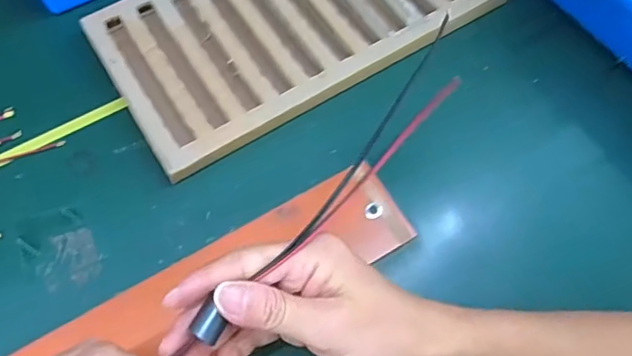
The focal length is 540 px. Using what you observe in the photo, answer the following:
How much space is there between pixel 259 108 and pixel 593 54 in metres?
0.306

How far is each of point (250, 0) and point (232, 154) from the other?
0.146m

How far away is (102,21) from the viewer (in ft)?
1.458

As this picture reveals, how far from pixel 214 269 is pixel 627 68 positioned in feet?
1.346

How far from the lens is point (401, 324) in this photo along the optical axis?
30.8cm

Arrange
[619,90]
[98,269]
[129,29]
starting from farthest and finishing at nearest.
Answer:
[619,90], [129,29], [98,269]

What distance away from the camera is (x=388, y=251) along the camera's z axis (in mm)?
424

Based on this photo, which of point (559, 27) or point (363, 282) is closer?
point (363, 282)

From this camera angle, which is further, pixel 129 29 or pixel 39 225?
pixel 129 29

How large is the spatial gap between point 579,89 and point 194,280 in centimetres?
37.8

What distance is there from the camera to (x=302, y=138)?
17.67 inches

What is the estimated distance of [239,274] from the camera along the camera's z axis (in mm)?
292

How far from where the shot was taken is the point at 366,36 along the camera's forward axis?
0.472 metres

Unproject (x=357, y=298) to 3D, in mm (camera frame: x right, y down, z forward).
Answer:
(21, 63, 299)

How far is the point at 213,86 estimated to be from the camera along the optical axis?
0.438 meters

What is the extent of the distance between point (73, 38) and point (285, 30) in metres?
0.192

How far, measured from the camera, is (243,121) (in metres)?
0.430

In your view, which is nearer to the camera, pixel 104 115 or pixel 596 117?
pixel 104 115

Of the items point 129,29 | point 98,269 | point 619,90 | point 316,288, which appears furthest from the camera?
point 619,90

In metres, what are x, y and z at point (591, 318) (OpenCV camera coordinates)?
(0.162, 0.082, 0.353)

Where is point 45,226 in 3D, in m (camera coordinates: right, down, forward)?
(-0.213, 0.039, 0.403)

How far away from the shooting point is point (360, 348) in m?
0.297

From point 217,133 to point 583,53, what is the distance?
1.098 feet
